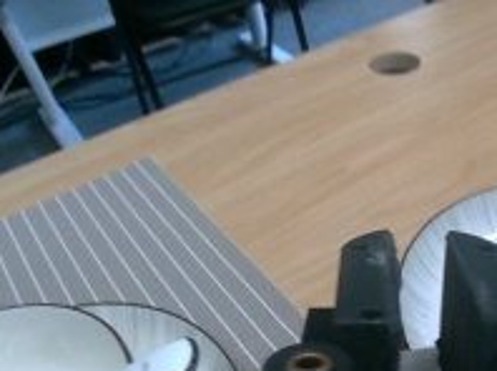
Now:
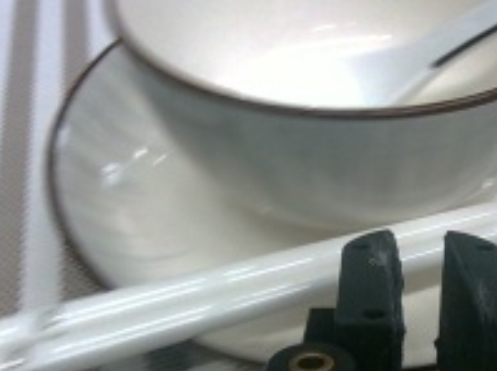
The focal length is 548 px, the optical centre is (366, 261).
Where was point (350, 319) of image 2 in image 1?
on the gripper
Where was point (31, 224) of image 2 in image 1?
out of view
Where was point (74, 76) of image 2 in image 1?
out of view
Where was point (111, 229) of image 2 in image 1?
out of view
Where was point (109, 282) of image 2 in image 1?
out of view
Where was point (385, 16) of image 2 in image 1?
out of view
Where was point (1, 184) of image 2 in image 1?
out of view
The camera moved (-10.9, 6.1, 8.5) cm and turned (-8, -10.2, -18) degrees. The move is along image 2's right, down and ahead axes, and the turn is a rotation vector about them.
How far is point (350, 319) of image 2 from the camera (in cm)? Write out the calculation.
In image 1: it moves with the camera, so can't triangulate
Depth by eye ≈ 7.3 cm
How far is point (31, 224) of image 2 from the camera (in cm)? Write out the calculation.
In image 1: out of view, so can't triangulate
Depth by eye ≈ 17.9 cm
